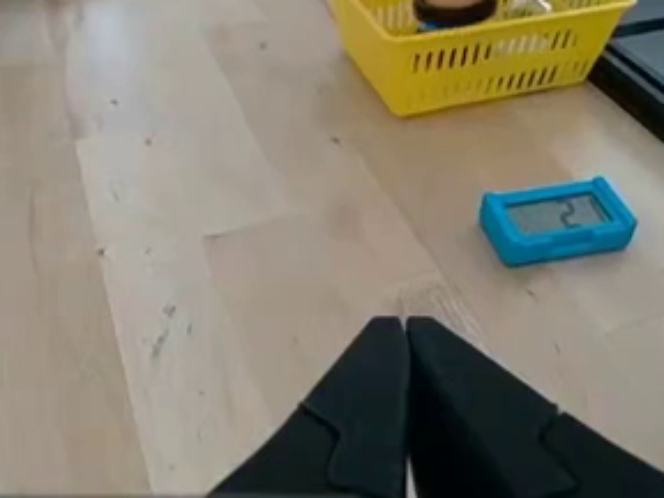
Should a centred tool travel away from or towards the left side of the frame to grab the yellow basket at (506, 56)?
[A] away from
[B] towards
Answer: [A] away from
If you push the blue digital timer toward the centre of the photo, on which side of it are you, right or left?
[A] right
[B] left
Answer: [A] right
Should the camera swing right or left to bring the yellow basket at (506, 56) toward the centre of the view?
[A] left
[B] right
Answer: [B] right
If you were aiming the camera, would you swing it left or right to put the blue digital timer dead centre?
[A] left
[B] right
Answer: [B] right
